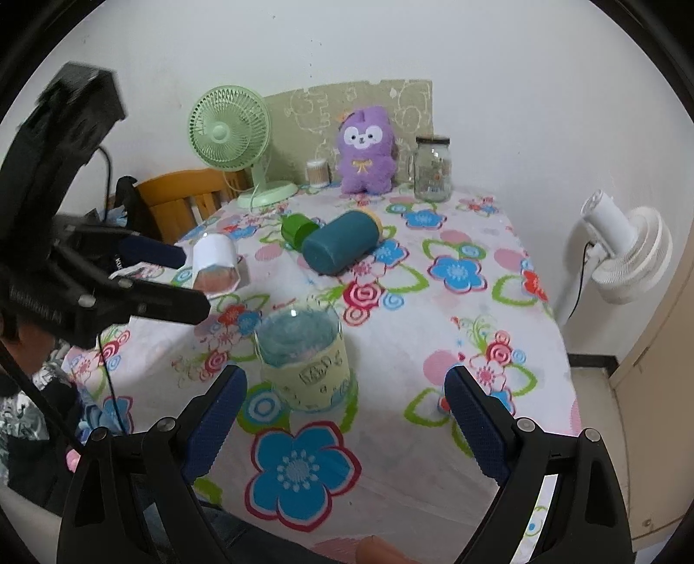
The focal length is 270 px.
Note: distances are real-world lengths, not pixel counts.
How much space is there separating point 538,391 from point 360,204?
47.9 centimetres

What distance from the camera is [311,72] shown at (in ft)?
1.671

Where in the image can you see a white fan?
(625,256)

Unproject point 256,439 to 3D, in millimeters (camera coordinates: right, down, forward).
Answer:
(-72, 117, 187)

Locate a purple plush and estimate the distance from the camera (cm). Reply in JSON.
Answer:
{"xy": [367, 149], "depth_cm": 53.9}

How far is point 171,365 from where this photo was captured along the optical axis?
25.4 cm

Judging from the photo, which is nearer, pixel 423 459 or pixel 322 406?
pixel 423 459

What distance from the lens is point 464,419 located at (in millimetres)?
87

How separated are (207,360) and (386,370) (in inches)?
7.39

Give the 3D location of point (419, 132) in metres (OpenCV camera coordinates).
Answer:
(0.187, -0.408, 0.557)

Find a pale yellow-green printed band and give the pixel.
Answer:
(306, 360)

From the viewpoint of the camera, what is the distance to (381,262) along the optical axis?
364 mm

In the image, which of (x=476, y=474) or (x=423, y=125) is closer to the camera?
(x=476, y=474)

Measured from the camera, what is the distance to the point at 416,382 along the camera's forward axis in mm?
217

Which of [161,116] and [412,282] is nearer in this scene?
[412,282]

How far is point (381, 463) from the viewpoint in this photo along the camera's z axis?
0.543 ft

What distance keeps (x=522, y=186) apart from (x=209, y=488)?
0.830 m

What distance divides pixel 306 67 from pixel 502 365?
763 millimetres

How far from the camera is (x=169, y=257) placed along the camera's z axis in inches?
6.92

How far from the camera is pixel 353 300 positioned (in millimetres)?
311
